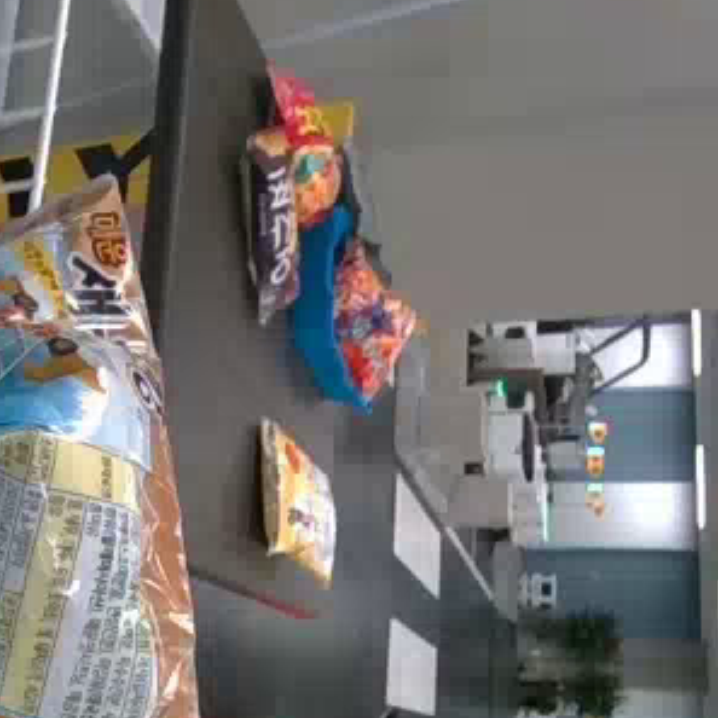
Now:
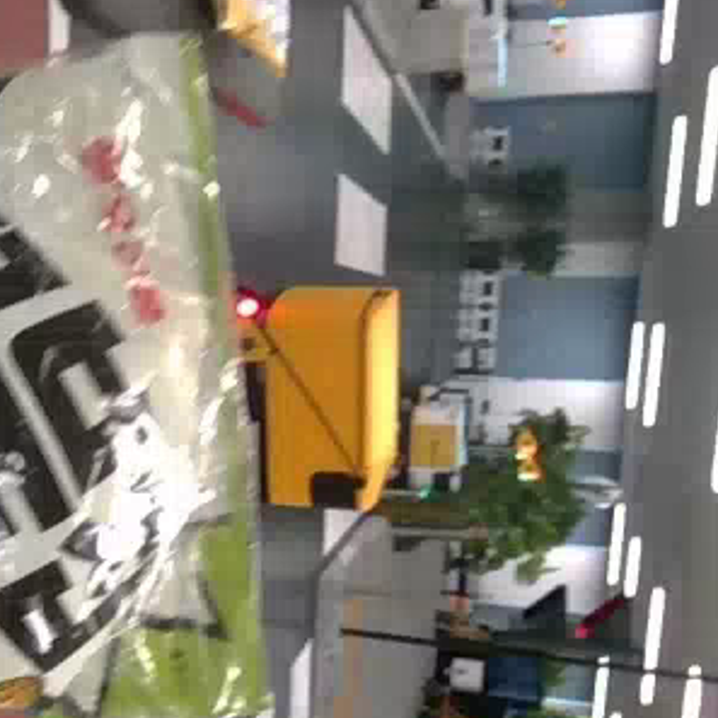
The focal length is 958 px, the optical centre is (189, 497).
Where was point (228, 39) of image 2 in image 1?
[278, 559]
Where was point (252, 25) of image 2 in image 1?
[301, 546]
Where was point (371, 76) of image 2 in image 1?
[421, 529]
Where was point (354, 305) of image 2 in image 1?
out of view
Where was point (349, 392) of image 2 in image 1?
out of view
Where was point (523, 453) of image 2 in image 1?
out of view
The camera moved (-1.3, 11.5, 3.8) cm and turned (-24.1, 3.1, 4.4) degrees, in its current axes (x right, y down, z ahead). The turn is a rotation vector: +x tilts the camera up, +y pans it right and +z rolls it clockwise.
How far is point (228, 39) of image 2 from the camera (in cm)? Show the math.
Match in image 1: (278, 559)
Lens distortion: small
Corrected for the turn = (278, 559) rotated by (24.1, -3.1, -4.4) degrees = (218, 136)
Parallax in y = 136 − 39 = 97 px
Pixels from centre = 136 − 497 = -361 px
Depth = (focal length × move down − pixels from centre × move ahead) ÷ parallax = (958 × 11.5 − (-361) × 3.8) ÷ 97 = (11017 − (-1371.8)) ÷ 97 = 12388.8 ÷ 97 = 127.7 cm
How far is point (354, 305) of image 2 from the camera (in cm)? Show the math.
Match in image 1: out of view, so can't triangulate
Depth by eye ≈ 310.1 cm
